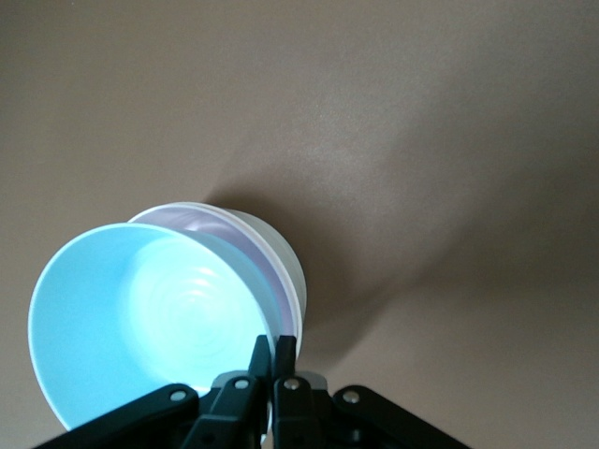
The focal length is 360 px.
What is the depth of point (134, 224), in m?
0.146
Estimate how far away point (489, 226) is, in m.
0.184
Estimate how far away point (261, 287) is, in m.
0.152
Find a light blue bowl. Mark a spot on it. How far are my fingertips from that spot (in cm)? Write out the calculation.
Where the fingertips would meet: pixel (278, 357), depth ≈ 16.4 cm
Light blue bowl: pixel (142, 308), depth ≈ 19.2 cm
Ahead = object depth - fingertip depth = 19.2 - 16.4 = 2.8 cm
Right of the fingertips ≈ -7.4 cm
Down from the fingertips ≈ -1.6 cm
Total distance = √(ahead² + right² + down²) = √(2.8² + (-7.4)² + (-1.6)²) = 8.1 cm
